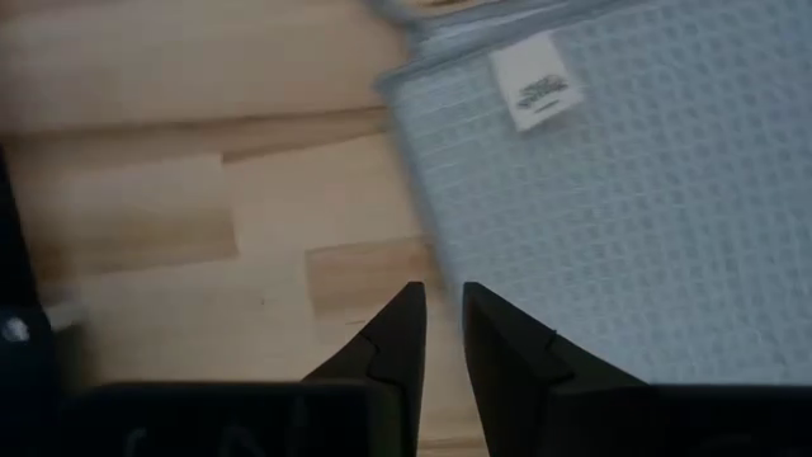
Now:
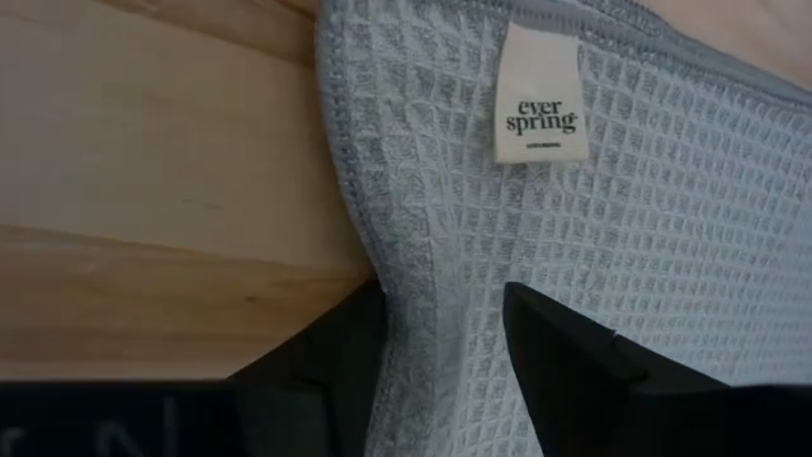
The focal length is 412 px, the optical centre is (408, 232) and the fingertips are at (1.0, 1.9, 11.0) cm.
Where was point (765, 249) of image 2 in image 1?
out of view
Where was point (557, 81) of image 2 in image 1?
[541, 64]
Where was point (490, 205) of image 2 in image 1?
[534, 159]
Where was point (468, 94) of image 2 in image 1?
[483, 103]
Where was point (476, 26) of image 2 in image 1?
[468, 67]
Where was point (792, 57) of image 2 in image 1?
out of view
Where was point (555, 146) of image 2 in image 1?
[555, 103]
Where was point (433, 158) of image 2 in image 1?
[472, 150]
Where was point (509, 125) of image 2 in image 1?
[519, 106]
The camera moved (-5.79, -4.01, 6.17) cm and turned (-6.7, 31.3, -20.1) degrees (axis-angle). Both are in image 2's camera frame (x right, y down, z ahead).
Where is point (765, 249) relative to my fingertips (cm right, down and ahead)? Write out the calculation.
In image 1: out of view, so can't triangulate
Depth by eye: about 17.2 cm
Right of the camera: about 15.1 cm
Down from the camera: about 0.7 cm
Offset = (right, down, depth) - fingertips = (15.1, 0.7, 17.2) - (1.0, 1.9, 11.0) = (14.1, -1.2, 6.2) cm
Is that point where the fingertips would close? no
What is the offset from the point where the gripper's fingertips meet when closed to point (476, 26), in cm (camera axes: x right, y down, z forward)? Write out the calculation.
In image 1: (468, 67)
Lens distortion: small
With the camera's turn undone = (468, 67) rotated by (6.7, -31.3, 20.1) degrees = (305, -6)
Disparity in x = 305 - 476 = -171 px
Pixels from centre = 305 - 408 = -103 px
Depth = (focal length * move right - pixels from centre * move ahead) / disparity = (412 * (-5.79) - (-103) * 6.17) / (-171) = (-2385.48 - (-635.51)) / (-171) = -1749.97 / (-171) = 10.2 cm
Right of the camera = (x - centre x) * depth / focal length = (476 - 408) * 10.2 / 412 = 1.7 cm
Down from the camera = (y - centre y) * depth / focal length = (26 - 232) * 10.2 / 412 = -5.1 cm
Offset = (right, down, depth) - fingertips = (1.7, -5.1, 10.2) - (1.0, 1.9, 11.0) = (0.7, -7.0, -0.8) cm
Is that point where the fingertips would close? no
